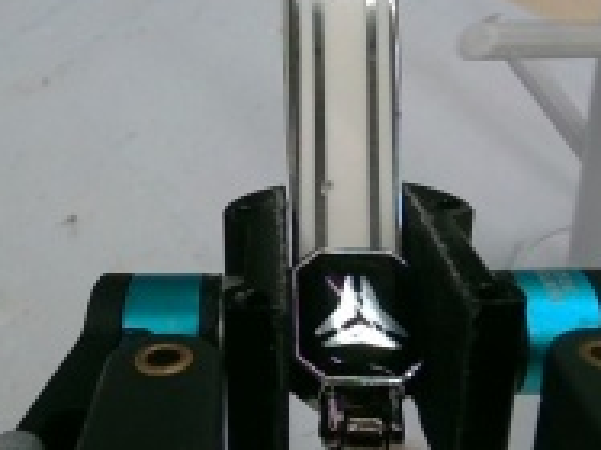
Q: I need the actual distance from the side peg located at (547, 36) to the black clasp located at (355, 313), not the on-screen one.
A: 74 mm
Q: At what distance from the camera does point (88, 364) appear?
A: 77 mm
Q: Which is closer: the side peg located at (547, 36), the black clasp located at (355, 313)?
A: The black clasp
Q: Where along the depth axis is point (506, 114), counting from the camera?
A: 326 mm
